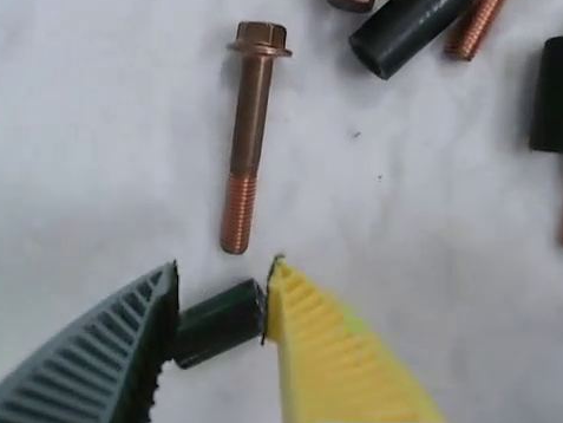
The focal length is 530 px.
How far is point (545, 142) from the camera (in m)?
0.16
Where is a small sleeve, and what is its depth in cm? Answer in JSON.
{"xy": [218, 323], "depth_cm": 16.9}
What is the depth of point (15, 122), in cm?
18.3
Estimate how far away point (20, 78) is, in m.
0.18
